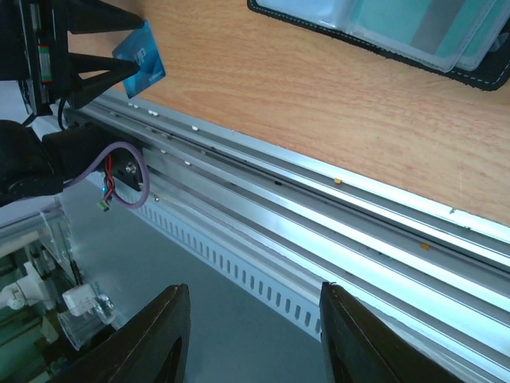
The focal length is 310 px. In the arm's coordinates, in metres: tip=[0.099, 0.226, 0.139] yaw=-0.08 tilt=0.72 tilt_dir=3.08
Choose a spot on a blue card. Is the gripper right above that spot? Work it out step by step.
Blue card: at (139, 48)
Where the gripper would land: (404, 170)
Offset right in the image: about -0.264 m
Offset up in the image: about 0.061 m
Image right, in the arm's axes = (cos(yaw), sin(yaw)) = (cos(-0.08), sin(-0.08)) = (0.997, -0.080)
Image up, in the arm's axes = (-sin(yaw), cos(yaw)) = (0.080, 0.997)
Move = offset right * image right + offset up * image up = -0.264 * (0.997, -0.080) + 0.061 * (0.080, 0.997) = (-0.258, 0.082) m
Goal = tip + move = (0.099, 0.226) + (-0.258, 0.082) = (-0.159, 0.308) m
Length of the move = sqrt((-0.258)^2 + 0.082^2) = 0.271 m
Lined up (within 0.02 m)? 0.271 >= 0.02, so no
